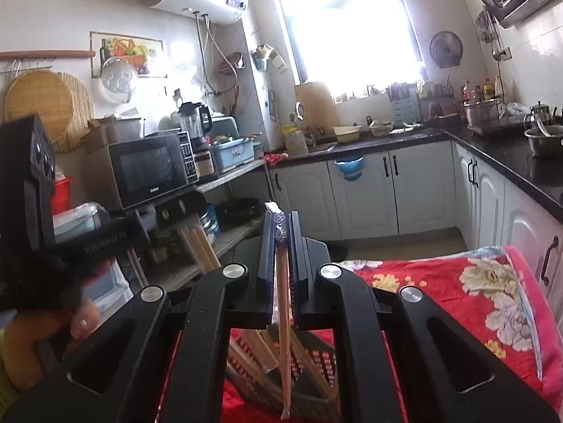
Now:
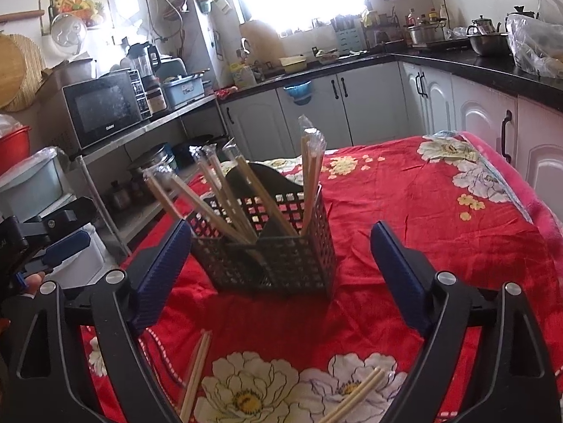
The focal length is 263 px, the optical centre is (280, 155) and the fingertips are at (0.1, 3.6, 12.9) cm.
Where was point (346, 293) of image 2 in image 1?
out of view
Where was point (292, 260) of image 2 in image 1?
[316, 409]
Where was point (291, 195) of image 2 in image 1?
[326, 354]
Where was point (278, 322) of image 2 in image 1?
out of view
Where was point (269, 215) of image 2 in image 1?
[304, 368]
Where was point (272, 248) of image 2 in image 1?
[302, 401]
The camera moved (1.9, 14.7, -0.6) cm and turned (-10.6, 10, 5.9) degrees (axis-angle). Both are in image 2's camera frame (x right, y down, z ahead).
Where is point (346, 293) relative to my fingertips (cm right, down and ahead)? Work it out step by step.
Match in image 1: out of view, so can't triangulate
Depth ≈ 26.7 cm
Right of the camera ≈ 7.6 cm
Down from the camera ≈ 16.0 cm
From the fingertips = (right, down, depth) - fingertips = (7.6, 16.0, 26.7) - (0.1, 3.6, 12.9) = (7.5, 12.4, 13.8) cm
Would closing now pinch that exact spot? no
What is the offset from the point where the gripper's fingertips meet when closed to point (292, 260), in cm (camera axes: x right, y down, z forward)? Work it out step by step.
Match in image 1: (316, 409)
Lens distortion: too large to triangulate
Depth ≈ 27.0 cm
Right of the camera ≈ 1.2 cm
Down from the camera ≈ 11.5 cm
From the fingertips = (right, down, depth) - fingertips = (1.2, 11.5, 27.0) - (0.1, 3.6, 12.9) = (1.1, 7.9, 14.1) cm
Would closing now pinch that exact spot? no
